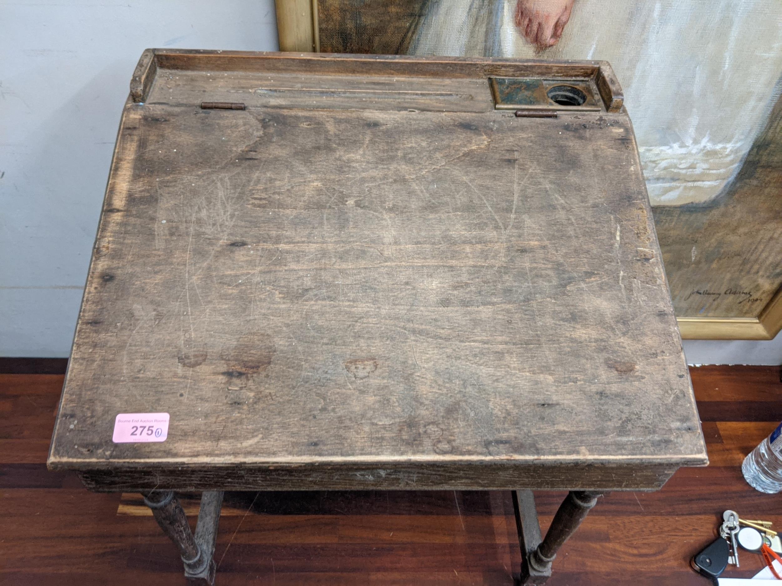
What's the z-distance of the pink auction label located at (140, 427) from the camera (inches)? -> 25.4 in
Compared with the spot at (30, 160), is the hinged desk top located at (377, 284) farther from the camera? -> no
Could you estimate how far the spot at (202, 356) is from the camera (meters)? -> 0.671 m
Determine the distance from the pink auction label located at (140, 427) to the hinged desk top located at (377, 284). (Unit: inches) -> 9.5 in
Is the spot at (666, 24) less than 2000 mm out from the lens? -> yes
